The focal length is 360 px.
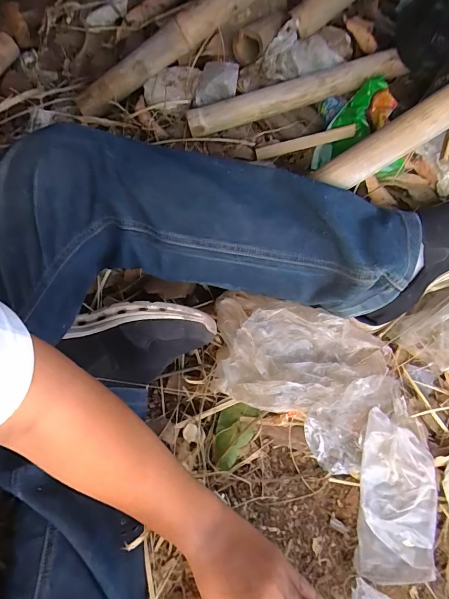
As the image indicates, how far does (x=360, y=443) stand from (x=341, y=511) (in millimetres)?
78

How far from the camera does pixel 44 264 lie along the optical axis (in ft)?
1.178

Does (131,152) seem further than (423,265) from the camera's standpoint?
No

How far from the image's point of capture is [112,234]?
387 mm

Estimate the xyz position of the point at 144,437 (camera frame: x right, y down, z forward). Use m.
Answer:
(-0.065, 0.111, 0.295)

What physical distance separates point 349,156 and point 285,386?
0.971 ft

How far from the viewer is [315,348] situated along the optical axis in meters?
0.471

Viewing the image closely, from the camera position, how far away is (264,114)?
551mm

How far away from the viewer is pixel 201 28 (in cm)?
56.4

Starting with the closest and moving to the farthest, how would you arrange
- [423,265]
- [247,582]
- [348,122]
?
[247,582]
[423,265]
[348,122]

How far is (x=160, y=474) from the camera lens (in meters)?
0.303

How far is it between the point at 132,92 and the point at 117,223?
0.335 meters

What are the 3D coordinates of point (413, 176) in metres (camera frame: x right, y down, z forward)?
(0.289, -0.188, 0.563)

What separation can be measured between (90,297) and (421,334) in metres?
0.441

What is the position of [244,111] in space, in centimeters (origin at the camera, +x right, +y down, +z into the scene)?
(2.9, -28.0, 54.3)

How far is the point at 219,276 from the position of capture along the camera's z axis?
443 mm

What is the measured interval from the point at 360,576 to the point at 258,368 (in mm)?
240

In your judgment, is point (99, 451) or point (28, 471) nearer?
point (99, 451)

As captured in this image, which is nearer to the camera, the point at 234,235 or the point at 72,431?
the point at 72,431

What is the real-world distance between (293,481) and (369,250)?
0.937ft

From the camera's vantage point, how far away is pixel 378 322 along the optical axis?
0.466m

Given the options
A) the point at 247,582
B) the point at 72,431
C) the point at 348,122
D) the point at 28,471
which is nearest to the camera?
the point at 72,431

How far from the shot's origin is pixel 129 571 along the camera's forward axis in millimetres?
359
